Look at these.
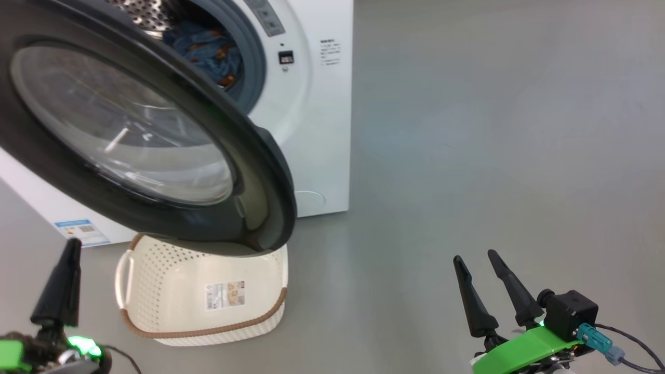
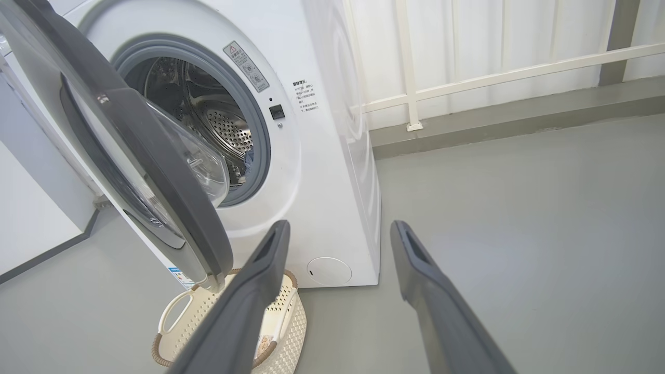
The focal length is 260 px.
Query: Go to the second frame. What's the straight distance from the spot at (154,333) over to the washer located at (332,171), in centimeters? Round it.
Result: 67 centimeters
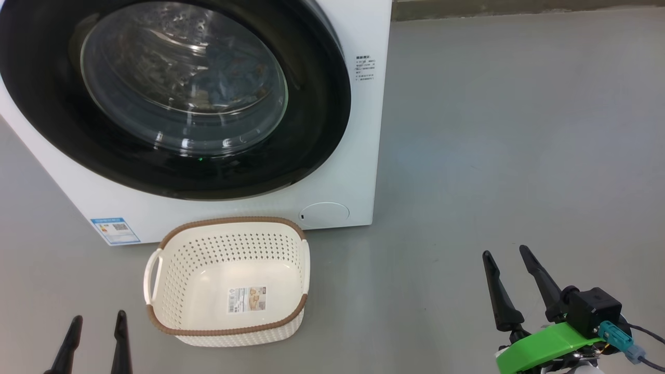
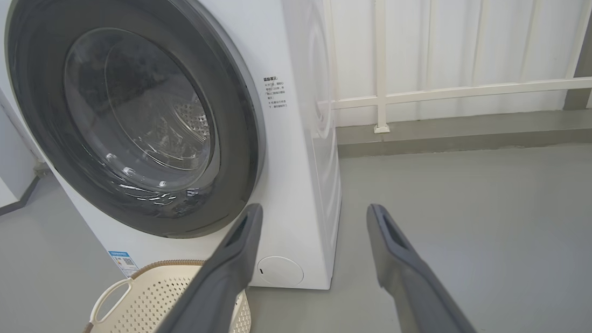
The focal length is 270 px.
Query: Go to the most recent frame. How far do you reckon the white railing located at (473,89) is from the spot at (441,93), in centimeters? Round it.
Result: Estimated: 12 centimeters.
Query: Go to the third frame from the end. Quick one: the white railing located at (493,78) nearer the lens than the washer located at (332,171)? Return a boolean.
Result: false
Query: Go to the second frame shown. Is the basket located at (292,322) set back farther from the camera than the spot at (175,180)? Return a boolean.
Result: true
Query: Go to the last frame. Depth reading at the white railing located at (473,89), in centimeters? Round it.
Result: Approximately 100 centimeters.
